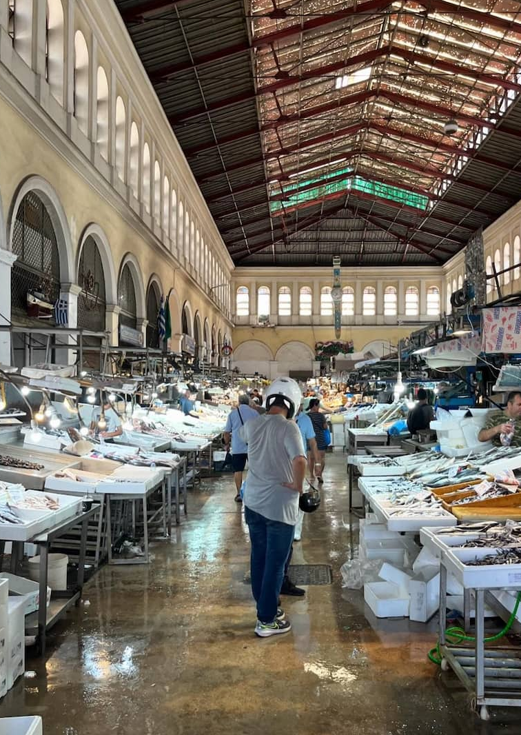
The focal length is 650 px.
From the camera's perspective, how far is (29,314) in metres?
10.1

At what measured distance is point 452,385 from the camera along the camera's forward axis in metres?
13.6

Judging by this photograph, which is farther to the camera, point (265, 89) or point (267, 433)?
point (265, 89)

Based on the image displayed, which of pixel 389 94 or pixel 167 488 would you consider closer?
pixel 167 488

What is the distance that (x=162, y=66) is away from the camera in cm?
1636

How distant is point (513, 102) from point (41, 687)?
20946 millimetres

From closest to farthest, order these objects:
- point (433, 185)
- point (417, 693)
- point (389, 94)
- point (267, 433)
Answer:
1. point (417, 693)
2. point (267, 433)
3. point (389, 94)
4. point (433, 185)

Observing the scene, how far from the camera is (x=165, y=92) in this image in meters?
17.6

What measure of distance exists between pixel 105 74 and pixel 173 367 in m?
6.31

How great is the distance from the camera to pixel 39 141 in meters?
10.2

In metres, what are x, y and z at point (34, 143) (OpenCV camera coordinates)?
(-3.44, -3.42, 10.01)

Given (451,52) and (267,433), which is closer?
(267,433)

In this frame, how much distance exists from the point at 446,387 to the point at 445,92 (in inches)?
516

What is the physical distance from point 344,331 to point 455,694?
129 feet

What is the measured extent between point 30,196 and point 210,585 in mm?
7130

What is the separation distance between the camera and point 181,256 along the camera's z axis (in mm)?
22702

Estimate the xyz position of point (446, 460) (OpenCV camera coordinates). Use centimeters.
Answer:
(201, 100, 704)

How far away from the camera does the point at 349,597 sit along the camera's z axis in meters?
5.76

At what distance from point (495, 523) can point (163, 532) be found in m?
5.02

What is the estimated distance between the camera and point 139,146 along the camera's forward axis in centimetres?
1641

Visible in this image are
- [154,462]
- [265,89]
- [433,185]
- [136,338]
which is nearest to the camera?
[154,462]

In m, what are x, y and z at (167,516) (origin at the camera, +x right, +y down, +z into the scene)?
(-1.22, 1.96, 8.53)

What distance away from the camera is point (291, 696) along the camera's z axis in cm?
388
